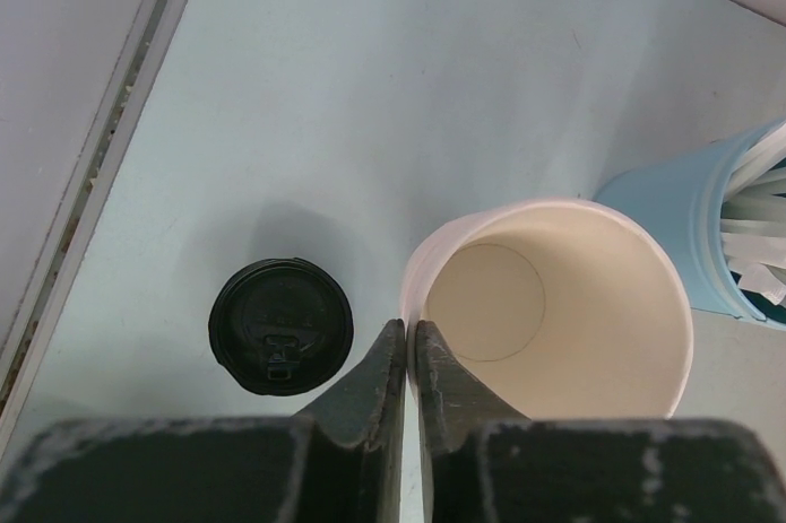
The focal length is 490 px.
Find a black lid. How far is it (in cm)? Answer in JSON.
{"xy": [282, 322], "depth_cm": 33.7}
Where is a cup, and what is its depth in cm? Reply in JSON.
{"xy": [542, 281], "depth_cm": 22.0}
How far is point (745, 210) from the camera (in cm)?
28.2
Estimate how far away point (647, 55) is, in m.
0.379
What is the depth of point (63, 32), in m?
0.334
